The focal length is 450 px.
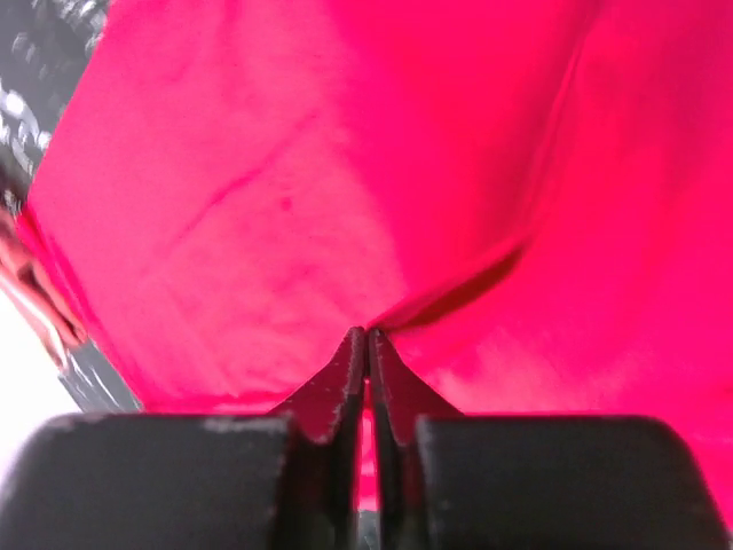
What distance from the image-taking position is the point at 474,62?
0.507ft

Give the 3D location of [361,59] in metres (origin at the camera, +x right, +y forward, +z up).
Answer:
(-0.004, 0.176, 0.087)

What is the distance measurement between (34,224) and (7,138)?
0.084 m

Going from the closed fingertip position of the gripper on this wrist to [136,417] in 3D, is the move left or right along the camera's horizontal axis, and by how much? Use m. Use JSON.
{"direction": "left", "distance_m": 0.017}

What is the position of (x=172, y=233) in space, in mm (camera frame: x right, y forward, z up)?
(-134, 302, 32)

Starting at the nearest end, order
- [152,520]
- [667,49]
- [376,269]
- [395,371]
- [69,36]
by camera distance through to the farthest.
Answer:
[152,520]
[395,371]
[667,49]
[376,269]
[69,36]

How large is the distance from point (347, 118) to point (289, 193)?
0.055m

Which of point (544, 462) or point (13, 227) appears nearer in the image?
point (544, 462)

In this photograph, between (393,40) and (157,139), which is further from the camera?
(157,139)

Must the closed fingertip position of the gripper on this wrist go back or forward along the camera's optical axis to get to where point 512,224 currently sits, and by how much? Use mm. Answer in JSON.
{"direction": "forward", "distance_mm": 25}

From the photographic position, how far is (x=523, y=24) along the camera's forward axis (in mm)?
142

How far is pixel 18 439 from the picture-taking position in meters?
0.619

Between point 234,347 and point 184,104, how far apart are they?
0.551 feet

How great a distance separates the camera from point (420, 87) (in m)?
0.168

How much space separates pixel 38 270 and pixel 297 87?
1.302ft

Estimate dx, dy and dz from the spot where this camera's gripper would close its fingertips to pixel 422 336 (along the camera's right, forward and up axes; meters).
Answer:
(0.027, 0.071, -0.008)

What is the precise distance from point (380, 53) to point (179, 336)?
0.932 feet

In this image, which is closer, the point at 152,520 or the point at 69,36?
the point at 152,520

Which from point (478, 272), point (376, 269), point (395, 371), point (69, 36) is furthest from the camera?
point (69, 36)

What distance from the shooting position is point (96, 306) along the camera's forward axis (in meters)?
0.429

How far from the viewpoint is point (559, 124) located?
0.149 metres

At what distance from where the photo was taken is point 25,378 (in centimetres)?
63.0

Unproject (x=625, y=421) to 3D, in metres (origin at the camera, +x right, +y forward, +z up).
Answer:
(0.020, 0.035, -0.011)

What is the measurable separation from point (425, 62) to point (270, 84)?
0.078 metres

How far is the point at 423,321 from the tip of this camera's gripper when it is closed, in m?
0.073

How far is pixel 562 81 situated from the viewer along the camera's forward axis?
0.143 meters

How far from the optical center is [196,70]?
22.4 cm
